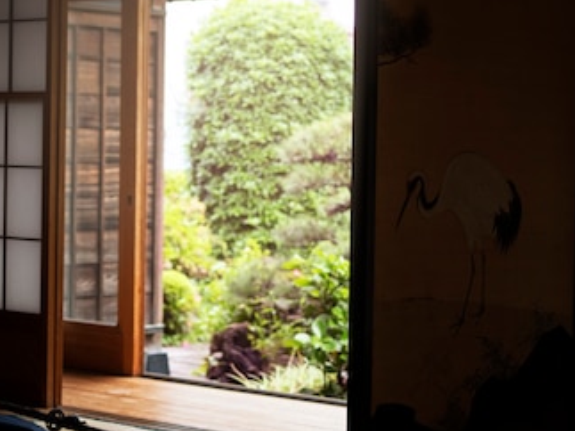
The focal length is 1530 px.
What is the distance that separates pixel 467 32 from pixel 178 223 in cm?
741

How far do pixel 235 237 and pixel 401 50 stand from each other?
7.85 m

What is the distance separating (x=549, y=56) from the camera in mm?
4367

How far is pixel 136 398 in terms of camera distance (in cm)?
622

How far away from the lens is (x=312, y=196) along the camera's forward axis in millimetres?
11317

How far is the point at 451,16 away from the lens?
3968 millimetres

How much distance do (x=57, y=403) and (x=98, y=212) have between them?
1635 millimetres

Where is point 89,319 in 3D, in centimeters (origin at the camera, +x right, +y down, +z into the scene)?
(-94, 50, 726)

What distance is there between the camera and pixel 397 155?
3.79m

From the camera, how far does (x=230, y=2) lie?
39.3ft

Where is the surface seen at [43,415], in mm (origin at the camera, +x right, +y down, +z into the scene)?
(-853, 700, 5306)

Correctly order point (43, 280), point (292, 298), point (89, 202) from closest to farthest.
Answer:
point (43, 280) < point (89, 202) < point (292, 298)

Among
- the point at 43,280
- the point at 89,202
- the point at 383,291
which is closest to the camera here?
the point at 383,291

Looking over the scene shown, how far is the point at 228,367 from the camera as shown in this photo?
9053mm

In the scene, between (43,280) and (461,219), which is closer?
(461,219)

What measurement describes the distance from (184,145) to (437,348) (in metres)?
8.16

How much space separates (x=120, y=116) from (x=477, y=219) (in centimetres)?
343

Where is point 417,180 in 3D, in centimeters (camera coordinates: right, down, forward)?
(33, -9, 385)

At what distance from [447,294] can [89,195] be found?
375 centimetres

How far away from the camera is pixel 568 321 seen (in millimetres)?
4498

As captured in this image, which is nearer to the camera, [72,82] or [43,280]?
[43,280]

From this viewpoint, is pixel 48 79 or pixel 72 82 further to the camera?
pixel 72 82

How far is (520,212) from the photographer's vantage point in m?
4.27
